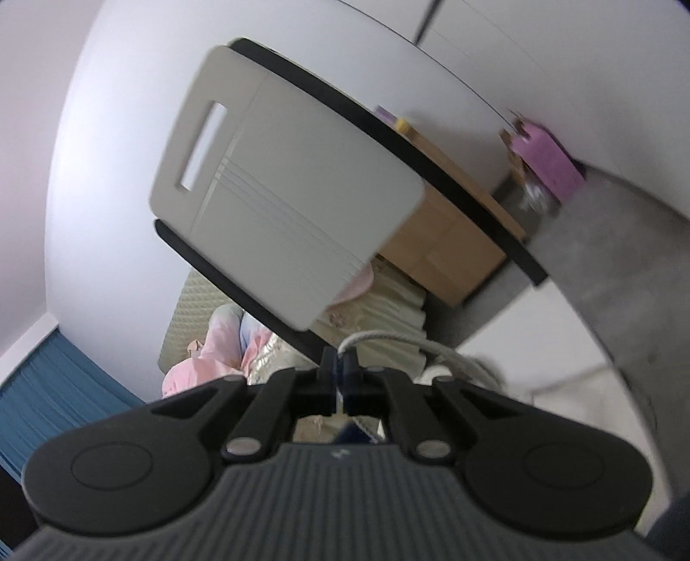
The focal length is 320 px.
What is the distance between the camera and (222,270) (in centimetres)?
48.0

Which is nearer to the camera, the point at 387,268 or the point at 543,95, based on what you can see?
the point at 543,95

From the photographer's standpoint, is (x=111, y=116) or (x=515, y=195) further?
(x=111, y=116)

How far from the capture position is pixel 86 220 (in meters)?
1.75

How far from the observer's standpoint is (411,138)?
0.90 meters

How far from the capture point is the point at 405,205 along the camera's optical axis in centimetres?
36.1

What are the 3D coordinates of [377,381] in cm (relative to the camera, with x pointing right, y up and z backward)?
(1.2, -3.1, -9.1)

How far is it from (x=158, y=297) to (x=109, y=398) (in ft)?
5.19

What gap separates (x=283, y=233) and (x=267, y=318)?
0.14 metres

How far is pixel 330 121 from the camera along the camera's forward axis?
1.110 feet

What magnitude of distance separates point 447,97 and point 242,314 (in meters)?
1.31

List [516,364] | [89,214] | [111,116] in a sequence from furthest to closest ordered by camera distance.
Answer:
[89,214] → [111,116] → [516,364]

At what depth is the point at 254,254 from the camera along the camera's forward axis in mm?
449

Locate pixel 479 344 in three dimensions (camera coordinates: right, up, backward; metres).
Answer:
(0.186, -0.088, -0.390)

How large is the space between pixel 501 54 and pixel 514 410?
89.9 centimetres

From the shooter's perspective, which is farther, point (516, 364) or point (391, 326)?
point (391, 326)

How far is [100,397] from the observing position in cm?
239.6

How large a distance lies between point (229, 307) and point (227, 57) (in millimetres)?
1154

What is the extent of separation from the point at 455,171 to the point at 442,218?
162 mm

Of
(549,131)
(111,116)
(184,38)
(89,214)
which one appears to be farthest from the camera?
(89,214)

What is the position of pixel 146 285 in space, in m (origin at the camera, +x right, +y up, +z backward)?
(-1.314, -0.053, -1.927)

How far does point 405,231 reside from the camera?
1051 mm

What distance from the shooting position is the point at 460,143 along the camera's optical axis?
4.180 feet
